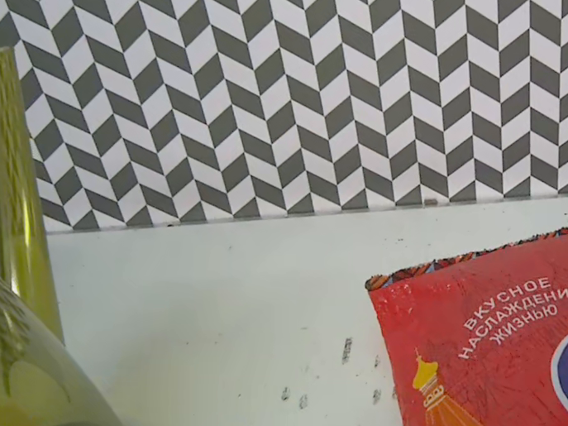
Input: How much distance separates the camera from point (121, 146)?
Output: 0.53 m
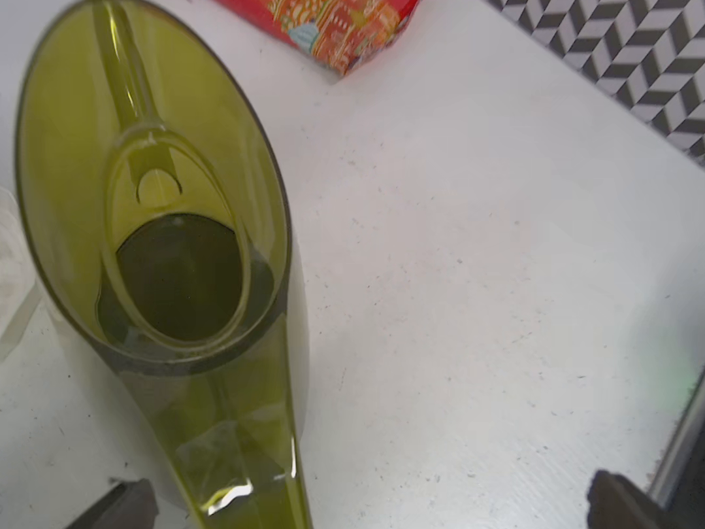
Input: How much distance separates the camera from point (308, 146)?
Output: 0.35 m
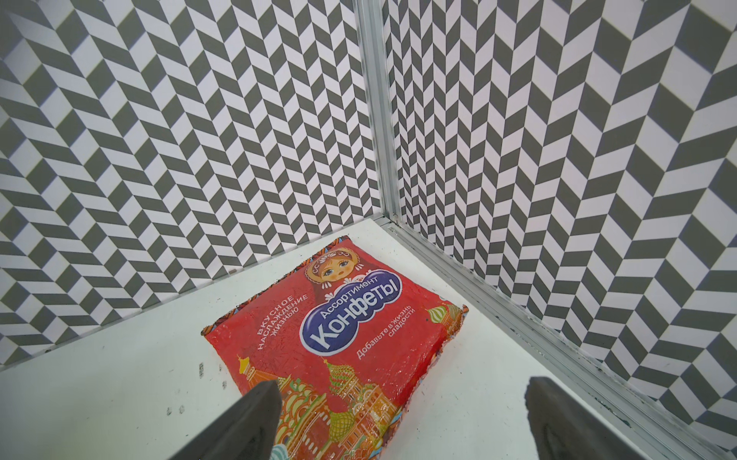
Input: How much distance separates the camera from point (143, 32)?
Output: 0.30 m
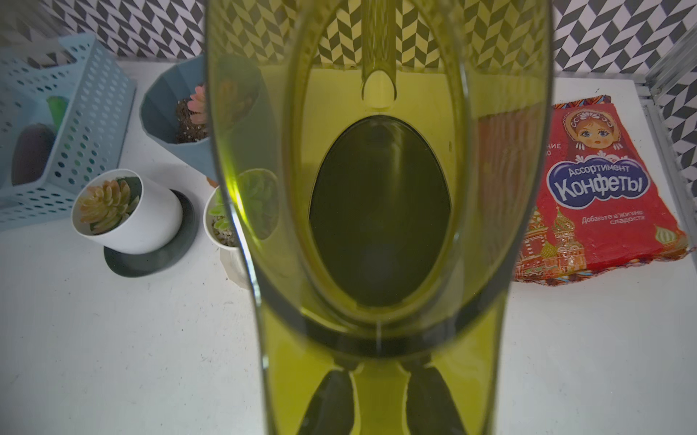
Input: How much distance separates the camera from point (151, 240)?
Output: 0.34 m
